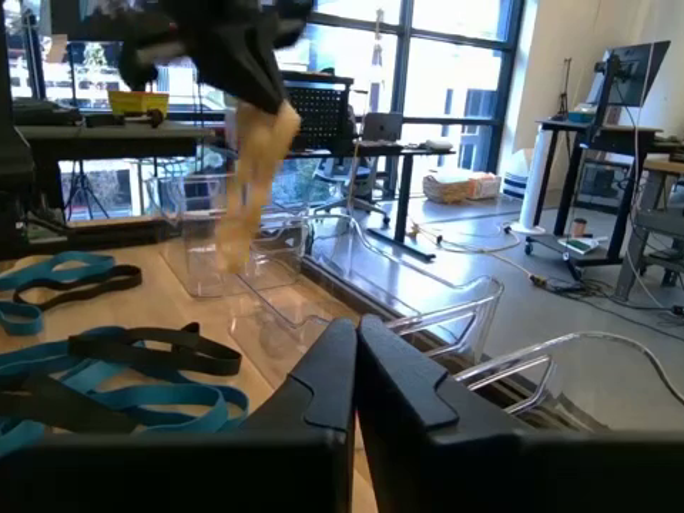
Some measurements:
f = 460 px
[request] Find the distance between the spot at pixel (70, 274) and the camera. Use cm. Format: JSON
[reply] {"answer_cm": 55.1}
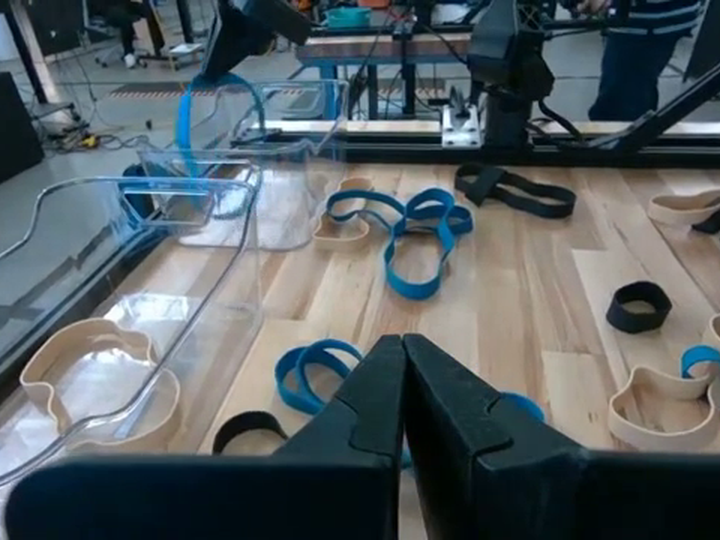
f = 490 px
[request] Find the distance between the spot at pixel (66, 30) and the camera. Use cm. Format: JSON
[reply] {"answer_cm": 432.0}
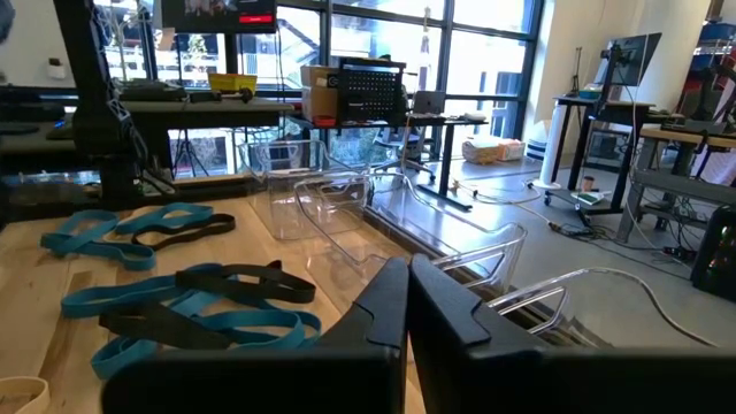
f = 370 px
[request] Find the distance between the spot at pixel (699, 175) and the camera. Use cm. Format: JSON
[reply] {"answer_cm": 287.2}
